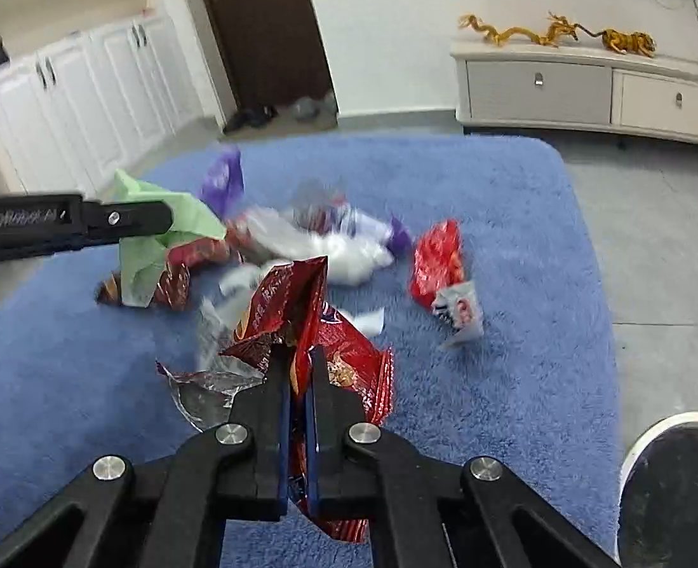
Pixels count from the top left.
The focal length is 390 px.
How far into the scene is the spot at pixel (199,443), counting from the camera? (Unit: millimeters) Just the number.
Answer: 72
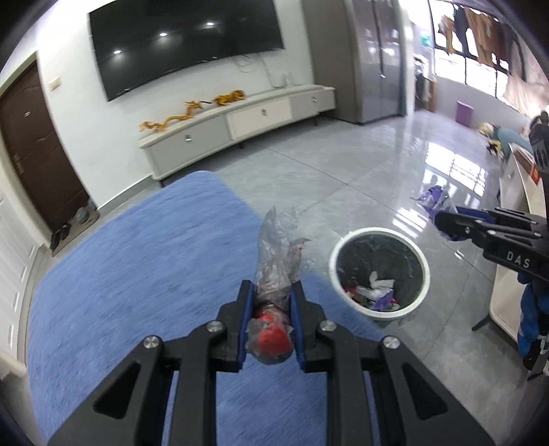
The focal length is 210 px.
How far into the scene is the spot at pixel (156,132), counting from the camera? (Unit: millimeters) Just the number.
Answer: 1239
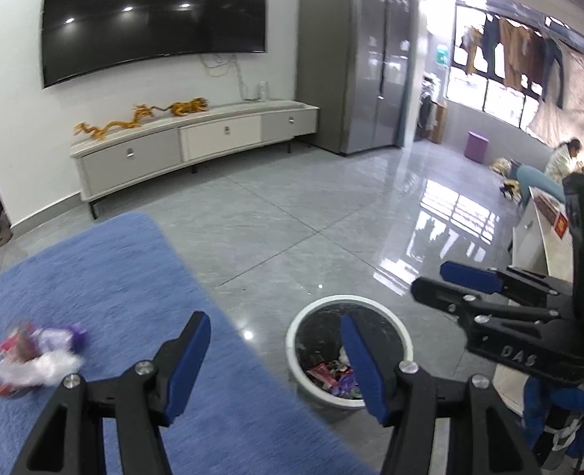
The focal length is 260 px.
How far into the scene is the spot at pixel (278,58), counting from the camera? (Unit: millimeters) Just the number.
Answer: 1819
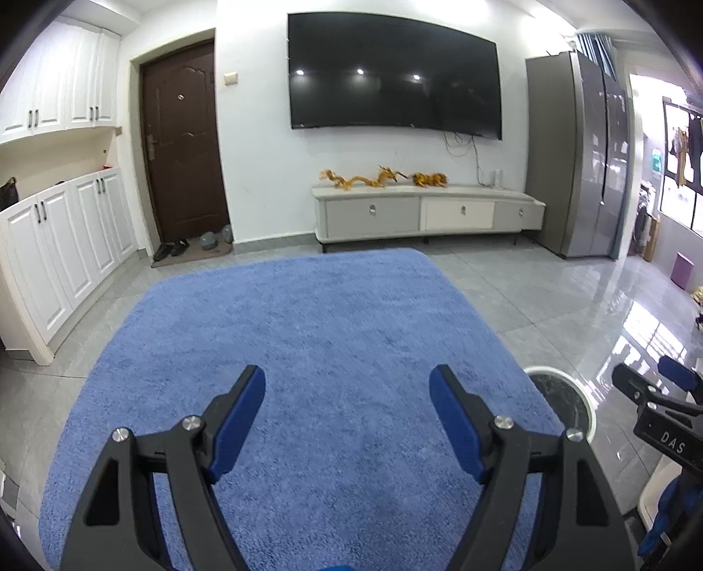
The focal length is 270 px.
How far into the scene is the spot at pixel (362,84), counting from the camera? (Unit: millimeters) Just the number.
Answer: 1301
